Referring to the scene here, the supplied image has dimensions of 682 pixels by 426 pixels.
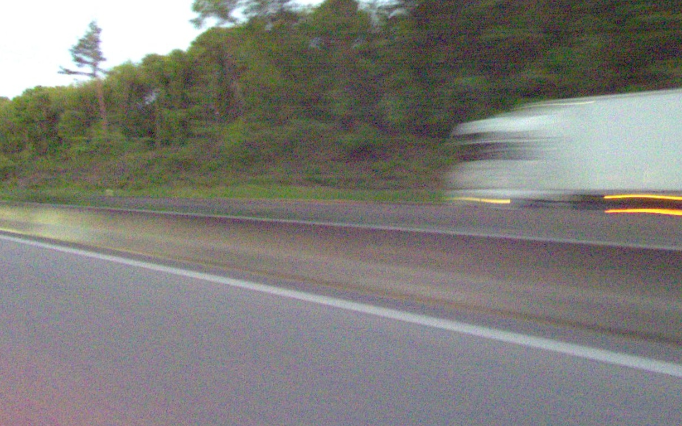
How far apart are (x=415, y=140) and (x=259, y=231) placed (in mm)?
34778

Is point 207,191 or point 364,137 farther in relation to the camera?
point 207,191

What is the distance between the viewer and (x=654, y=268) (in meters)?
5.07

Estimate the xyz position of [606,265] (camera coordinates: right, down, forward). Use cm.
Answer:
(256, 49, 535)

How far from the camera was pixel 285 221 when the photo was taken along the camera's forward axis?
9.93 metres

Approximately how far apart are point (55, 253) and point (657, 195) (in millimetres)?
15040

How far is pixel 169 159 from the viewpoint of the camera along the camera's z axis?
200ft

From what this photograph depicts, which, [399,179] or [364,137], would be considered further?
[364,137]

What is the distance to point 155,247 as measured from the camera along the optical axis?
35.3 feet

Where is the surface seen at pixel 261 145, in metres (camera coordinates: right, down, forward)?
(-7.21, -5.97, 50.53)

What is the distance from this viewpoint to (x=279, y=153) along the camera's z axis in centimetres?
5173

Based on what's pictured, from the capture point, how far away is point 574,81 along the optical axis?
3245cm

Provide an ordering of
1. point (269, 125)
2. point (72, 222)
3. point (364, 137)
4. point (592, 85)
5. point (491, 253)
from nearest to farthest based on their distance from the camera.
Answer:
1. point (491, 253)
2. point (72, 222)
3. point (592, 85)
4. point (364, 137)
5. point (269, 125)

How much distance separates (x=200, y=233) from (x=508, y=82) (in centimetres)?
3259

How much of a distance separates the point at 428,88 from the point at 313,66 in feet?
43.3

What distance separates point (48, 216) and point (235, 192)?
102ft

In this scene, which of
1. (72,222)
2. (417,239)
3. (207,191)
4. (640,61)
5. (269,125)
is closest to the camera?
(417,239)

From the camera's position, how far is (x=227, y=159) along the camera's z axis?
56026mm

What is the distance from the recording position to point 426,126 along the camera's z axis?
40.4 m

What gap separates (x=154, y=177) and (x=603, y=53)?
45.5 m

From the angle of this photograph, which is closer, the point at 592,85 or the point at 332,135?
the point at 592,85

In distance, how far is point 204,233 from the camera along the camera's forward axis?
9897 mm

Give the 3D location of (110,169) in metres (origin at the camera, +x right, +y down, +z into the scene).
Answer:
(-30.25, -5.69, 73.51)
